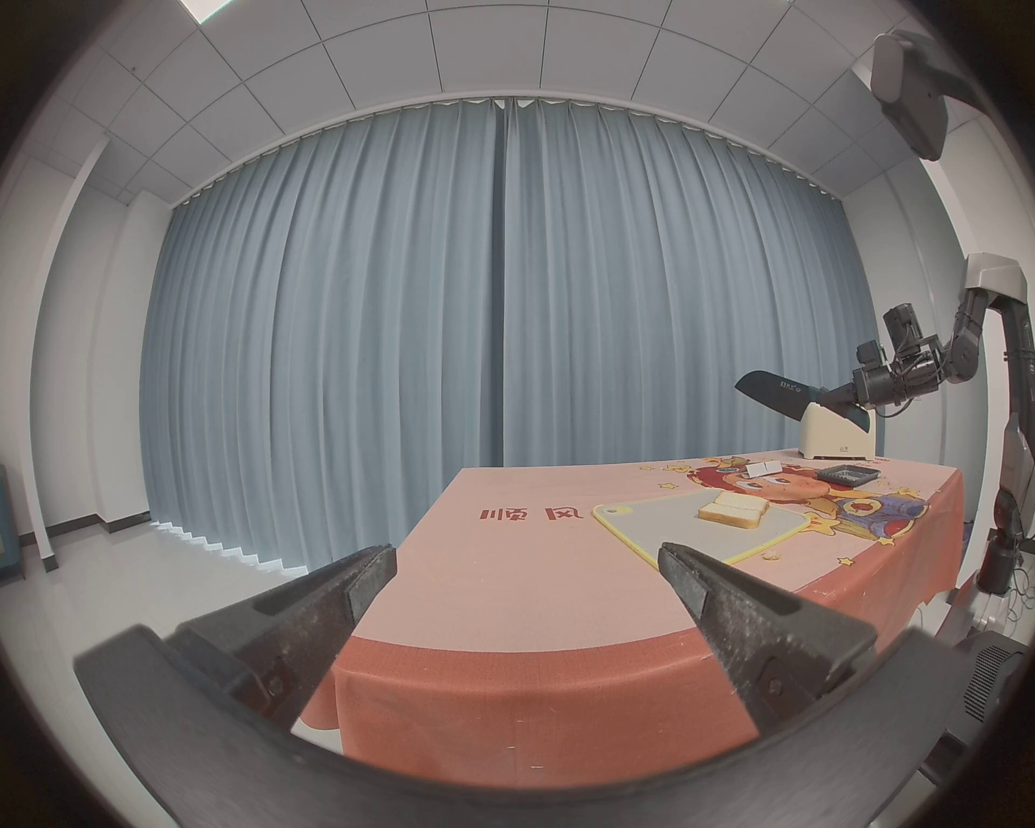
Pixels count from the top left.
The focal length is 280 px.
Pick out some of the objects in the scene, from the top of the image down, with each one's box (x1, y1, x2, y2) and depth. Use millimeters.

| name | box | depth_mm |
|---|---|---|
| blue curtain | [503, 101, 876, 465] | 1209 |
| small white box | [746, 461, 782, 478] | 475 |
| grey cutting board | [594, 488, 809, 567] | 321 |
| bread slice | [714, 491, 769, 514] | 336 |
| bread slice | [698, 502, 762, 529] | 307 |

